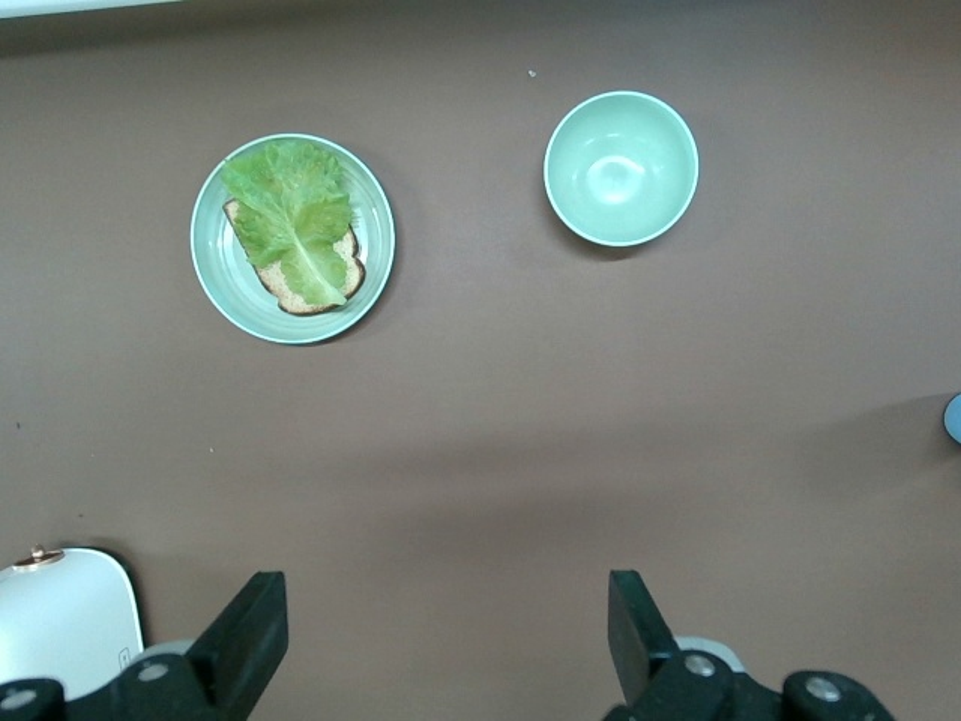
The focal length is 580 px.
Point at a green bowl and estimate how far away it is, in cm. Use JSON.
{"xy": [622, 153], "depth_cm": 54.5}
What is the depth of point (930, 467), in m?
0.569
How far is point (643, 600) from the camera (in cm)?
13.2
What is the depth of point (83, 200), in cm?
58.5
